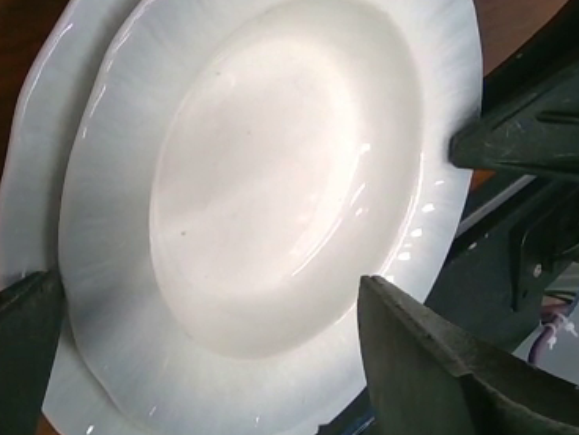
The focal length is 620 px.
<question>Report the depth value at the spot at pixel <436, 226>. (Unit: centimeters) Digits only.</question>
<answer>26.3</answer>
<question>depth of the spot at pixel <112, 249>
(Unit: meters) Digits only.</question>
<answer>0.153</answer>
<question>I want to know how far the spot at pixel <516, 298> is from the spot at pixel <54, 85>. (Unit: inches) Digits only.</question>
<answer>15.4</answer>
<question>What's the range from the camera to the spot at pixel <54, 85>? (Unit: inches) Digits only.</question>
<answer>5.1</answer>
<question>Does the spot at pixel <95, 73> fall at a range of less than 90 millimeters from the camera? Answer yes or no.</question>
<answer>no</answer>
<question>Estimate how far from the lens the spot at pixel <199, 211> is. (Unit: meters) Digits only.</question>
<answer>0.203</answer>
